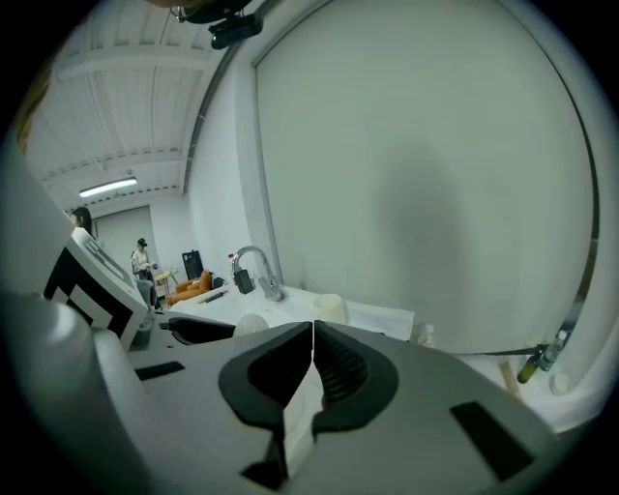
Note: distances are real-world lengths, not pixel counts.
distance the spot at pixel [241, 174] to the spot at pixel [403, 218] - 928 mm
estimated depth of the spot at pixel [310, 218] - 754 mm
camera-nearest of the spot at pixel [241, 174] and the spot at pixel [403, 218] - the spot at pixel [403, 218]
